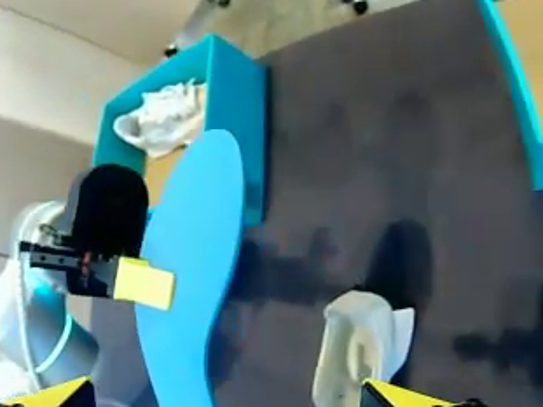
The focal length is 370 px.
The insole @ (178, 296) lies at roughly 200mm from the camera.
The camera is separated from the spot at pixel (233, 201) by 199mm.
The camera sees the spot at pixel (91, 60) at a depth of 1879mm.
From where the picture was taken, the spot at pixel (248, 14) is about 2040mm away.
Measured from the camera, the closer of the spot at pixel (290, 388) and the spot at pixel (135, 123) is the spot at pixel (290, 388).
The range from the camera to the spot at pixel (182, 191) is 227mm.
